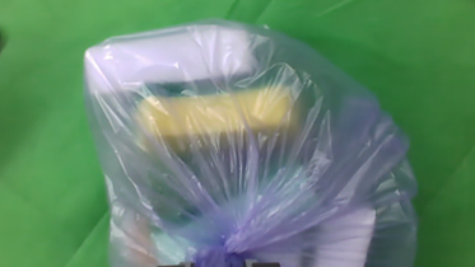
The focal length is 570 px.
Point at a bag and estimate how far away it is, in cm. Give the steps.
Pixel: (252, 145)
Endpoints: (97, 148), (410, 170)
Apparent size = sqrt((410 - 97)**2 + (170 - 148)**2) = 314 px
Physical size ~ 18.7 cm
Distance = focal length * physical size / apparent size = 570 * 18.7 / 314 = 33.9 cm
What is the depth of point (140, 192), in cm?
31.1
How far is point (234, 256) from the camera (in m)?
0.31
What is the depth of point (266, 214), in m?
0.31
